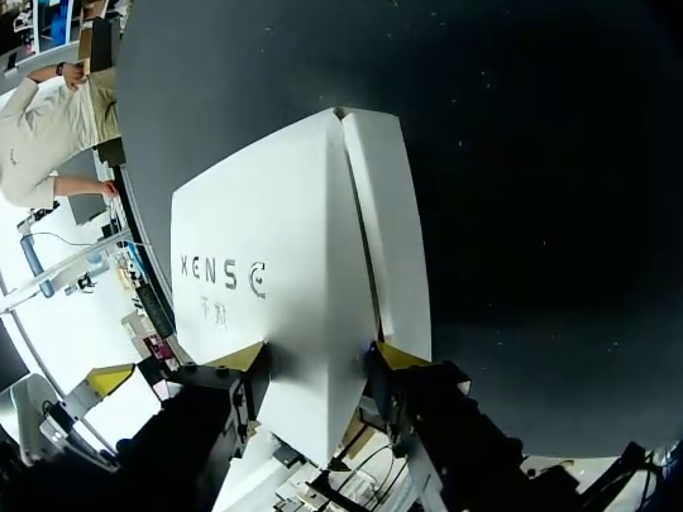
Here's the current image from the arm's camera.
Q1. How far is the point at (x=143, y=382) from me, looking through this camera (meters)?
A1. 2.337

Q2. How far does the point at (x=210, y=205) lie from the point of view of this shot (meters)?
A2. 0.138

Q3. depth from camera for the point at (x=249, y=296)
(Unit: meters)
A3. 0.118

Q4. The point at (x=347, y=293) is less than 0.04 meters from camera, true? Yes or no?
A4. No

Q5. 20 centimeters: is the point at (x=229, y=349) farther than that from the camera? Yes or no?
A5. No

